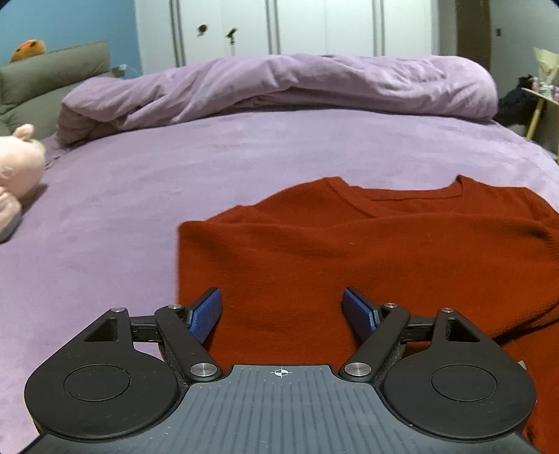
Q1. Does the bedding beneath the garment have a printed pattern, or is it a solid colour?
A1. It is a solid colour.

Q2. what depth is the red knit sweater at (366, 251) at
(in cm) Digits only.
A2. 18.1

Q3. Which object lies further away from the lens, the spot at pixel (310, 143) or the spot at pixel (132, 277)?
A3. spot at pixel (310, 143)

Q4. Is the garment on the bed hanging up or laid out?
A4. The garment is laid out on the bed.

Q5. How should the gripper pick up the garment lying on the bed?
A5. It should pinch a fold or edge of the fabric gently and lift slowly, so that the cloth is not stretched or snagged.

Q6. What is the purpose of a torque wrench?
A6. A torque wrench is used to tighten a fastener to a specified torque.

